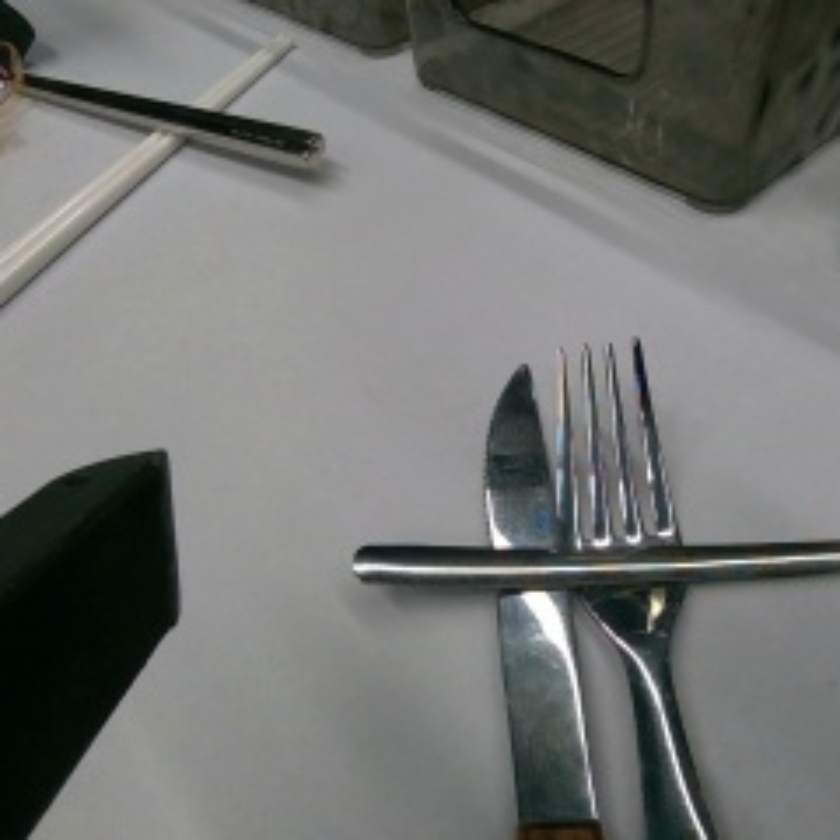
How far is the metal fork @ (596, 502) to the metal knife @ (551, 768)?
The direct distance between the metal fork @ (596, 502) and the metal knife @ (551, 768) works out to 5.6 cm.
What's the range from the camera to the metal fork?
The metal fork lies at roughly 16.2 cm from the camera.
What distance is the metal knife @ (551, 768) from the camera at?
The distance between the lens and the metal knife @ (551, 768) is 12.6 cm.
